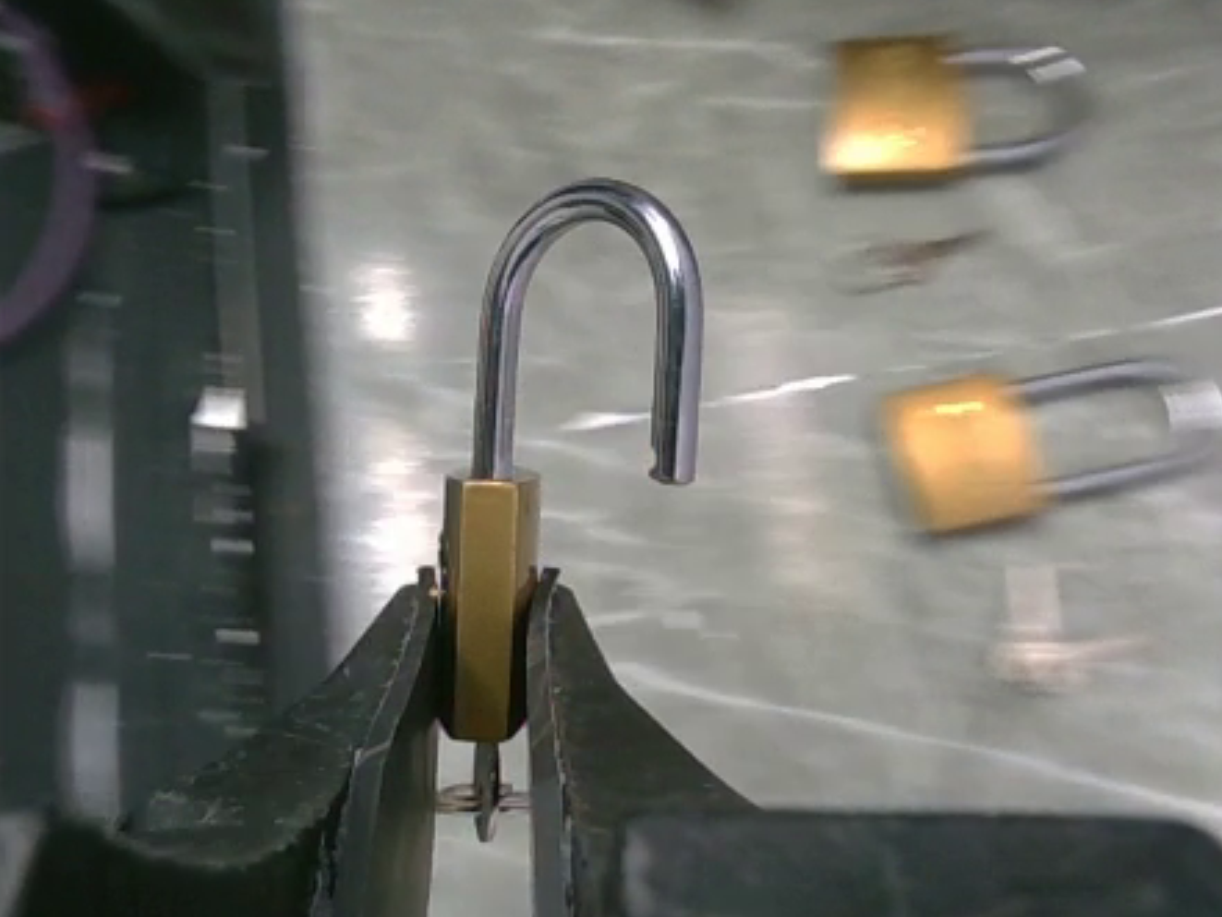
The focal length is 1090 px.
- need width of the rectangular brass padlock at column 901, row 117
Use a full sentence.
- The width of the rectangular brass padlock at column 901, row 117 is 2 inches.
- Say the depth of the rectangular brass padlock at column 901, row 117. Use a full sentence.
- The rectangular brass padlock at column 901, row 117 is at a depth of 18 inches.
